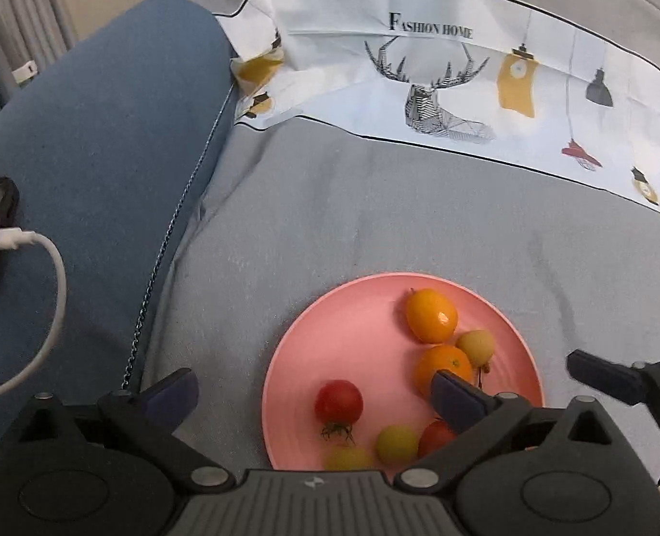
depth at the pink plate near (x=355, y=329)	25.5 cm
the blurred yellow-green fruit near (x=351, y=457) depth (from camera)	19.9 cm
estimated depth of the red tomato near (x=338, y=402)	20.6 cm
the blue armrest near (x=100, y=156) camera depth	18.6 cm
depth reading for pixel (x=443, y=168)	37.2 cm
pixel (x=267, y=327) z-depth	25.2 cm
